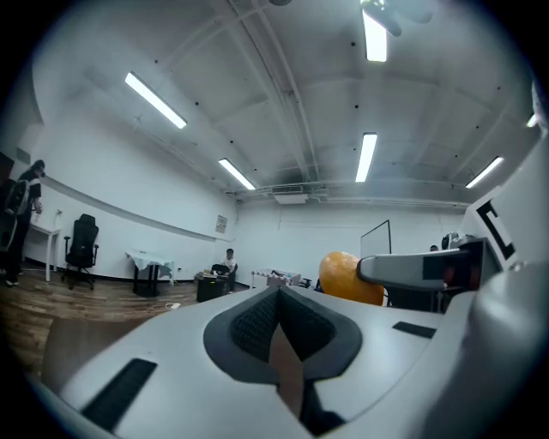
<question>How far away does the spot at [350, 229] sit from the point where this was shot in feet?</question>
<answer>Around 11.2 feet.</answer>
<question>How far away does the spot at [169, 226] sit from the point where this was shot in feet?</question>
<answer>Around 8.9 feet.</answer>
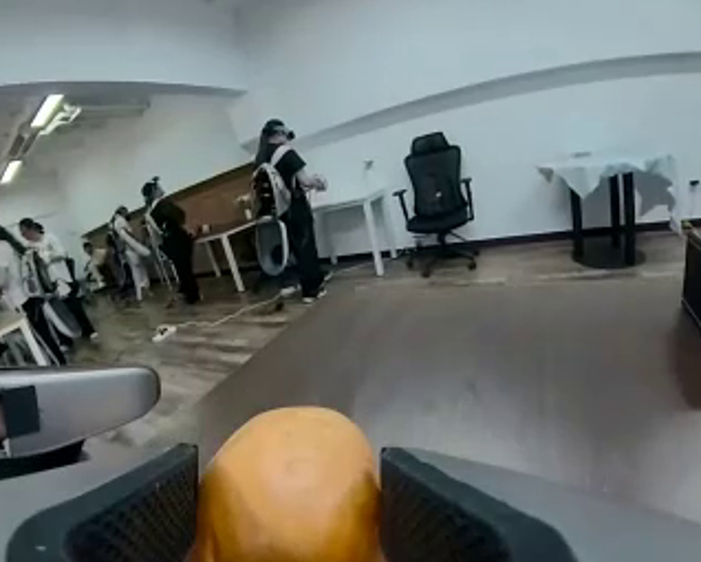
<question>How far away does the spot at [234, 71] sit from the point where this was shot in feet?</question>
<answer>Around 10.1 feet.</answer>
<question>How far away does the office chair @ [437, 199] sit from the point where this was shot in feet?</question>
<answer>Around 9.7 feet.</answer>
